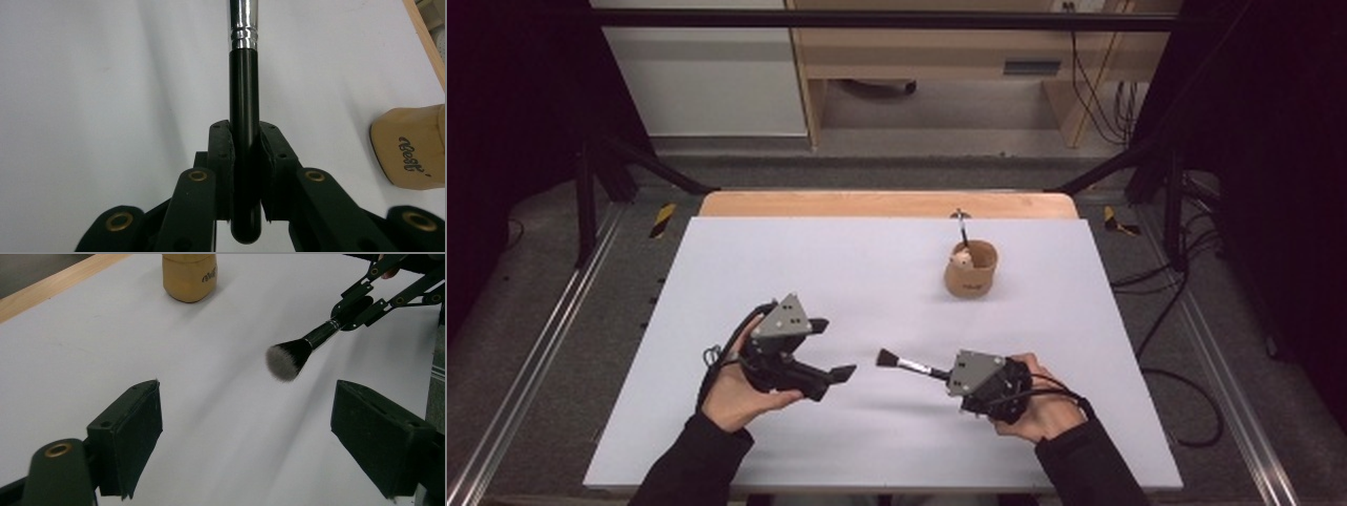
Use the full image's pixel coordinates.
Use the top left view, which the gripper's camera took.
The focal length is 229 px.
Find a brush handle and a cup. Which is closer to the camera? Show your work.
Brush handle: at (245, 131), depth ≈ 8.4 cm
Cup: at (415, 152), depth ≈ 20.3 cm
Compare the depths: 8.4 < 20.3
Closer to the camera: brush handle
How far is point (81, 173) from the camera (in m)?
0.139
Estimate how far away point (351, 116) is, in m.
0.241
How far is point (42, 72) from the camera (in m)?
0.144
